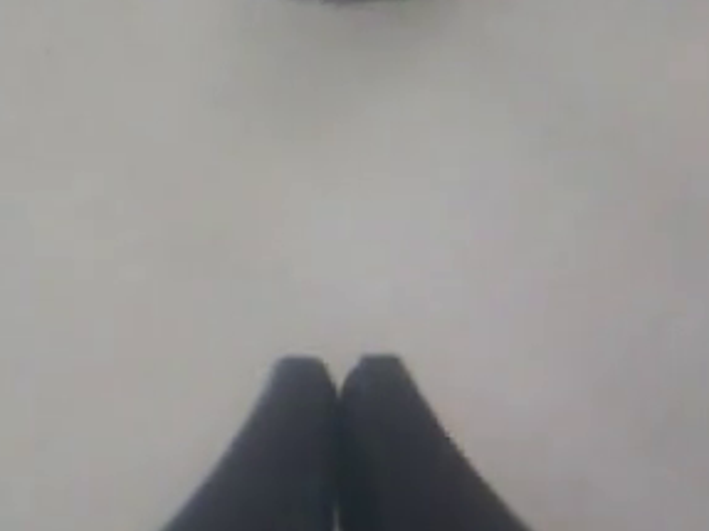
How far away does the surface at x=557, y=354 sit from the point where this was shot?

approximately 316 mm

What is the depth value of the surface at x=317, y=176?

approximately 337 mm

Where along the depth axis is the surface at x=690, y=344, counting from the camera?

approximately 308 mm

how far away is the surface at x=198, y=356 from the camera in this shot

approximately 340 mm

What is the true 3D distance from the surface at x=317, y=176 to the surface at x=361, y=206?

approximately 16 mm

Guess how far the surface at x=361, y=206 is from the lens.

approximately 333 mm

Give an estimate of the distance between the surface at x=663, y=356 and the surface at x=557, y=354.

approximately 26 mm

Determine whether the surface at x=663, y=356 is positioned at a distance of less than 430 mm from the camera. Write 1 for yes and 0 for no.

1

